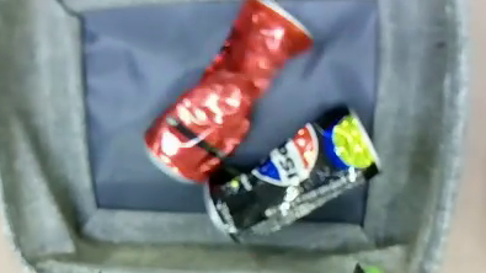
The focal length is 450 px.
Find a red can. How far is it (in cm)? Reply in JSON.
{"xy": [224, 89], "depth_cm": 26.7}
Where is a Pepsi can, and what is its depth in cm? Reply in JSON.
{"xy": [298, 171], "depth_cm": 27.0}
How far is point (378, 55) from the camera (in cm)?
27.9
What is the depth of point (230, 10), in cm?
29.3
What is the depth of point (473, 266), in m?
0.307
